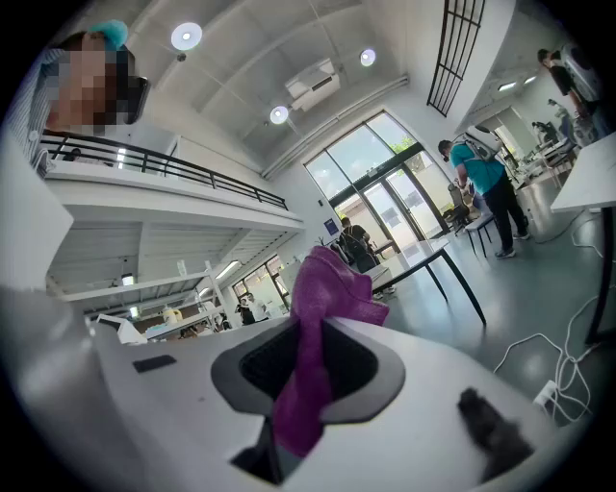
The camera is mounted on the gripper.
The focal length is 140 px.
Camera-to-point at [292, 165] range? (Unit: cm) Reply in plain English.
Answer:
It's roughly 498 cm from the lens.
Point to the cloth, then give the depth in cm.
Answer:
[318, 317], 10 cm
